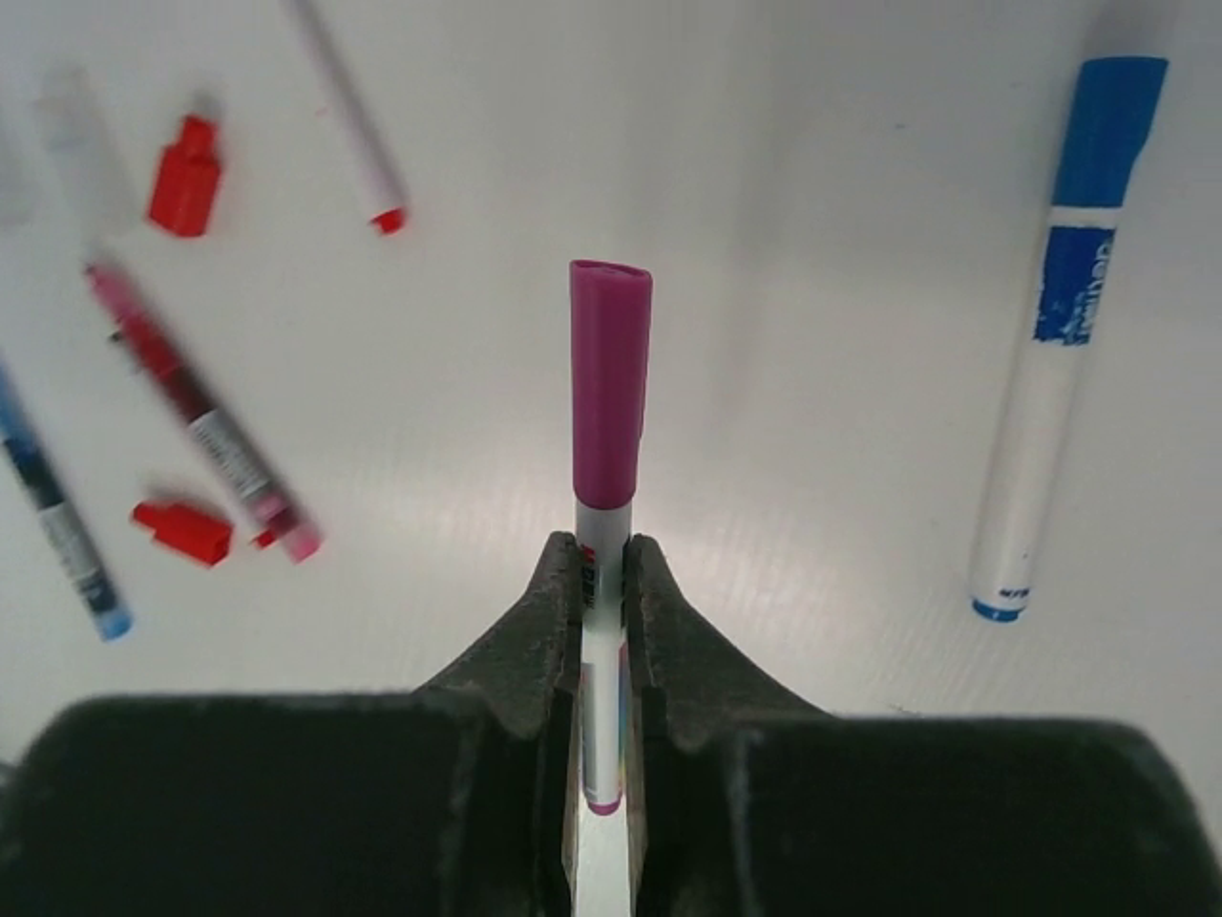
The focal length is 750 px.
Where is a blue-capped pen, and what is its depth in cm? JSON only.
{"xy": [1058, 363], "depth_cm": 18.7}
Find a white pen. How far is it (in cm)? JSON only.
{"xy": [606, 518], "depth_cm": 13.1}
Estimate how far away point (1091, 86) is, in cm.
16.7
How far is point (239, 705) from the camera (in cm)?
3.4
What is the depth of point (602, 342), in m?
0.115
